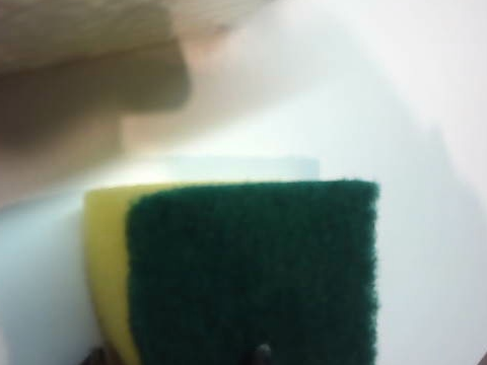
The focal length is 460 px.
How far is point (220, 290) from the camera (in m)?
0.089
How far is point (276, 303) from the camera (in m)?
0.097
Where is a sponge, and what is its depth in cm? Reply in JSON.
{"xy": [206, 273], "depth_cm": 8.7}
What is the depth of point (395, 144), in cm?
17.1
